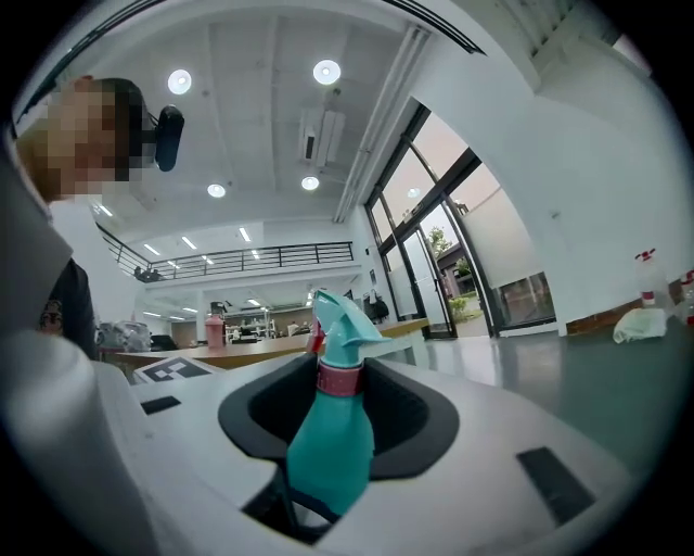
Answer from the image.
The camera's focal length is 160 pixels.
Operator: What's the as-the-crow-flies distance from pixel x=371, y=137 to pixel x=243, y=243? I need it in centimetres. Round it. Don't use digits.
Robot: four hundred ninety-five centimetres
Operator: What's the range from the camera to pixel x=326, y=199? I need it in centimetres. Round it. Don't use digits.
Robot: five hundred fifty-six centimetres
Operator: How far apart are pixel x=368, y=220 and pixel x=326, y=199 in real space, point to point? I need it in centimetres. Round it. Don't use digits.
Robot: one hundred eighty-four centimetres
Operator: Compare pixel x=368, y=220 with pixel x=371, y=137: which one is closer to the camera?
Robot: pixel x=371, y=137
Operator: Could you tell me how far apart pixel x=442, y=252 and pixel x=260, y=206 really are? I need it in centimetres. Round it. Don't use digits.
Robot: five hundred twenty-six centimetres
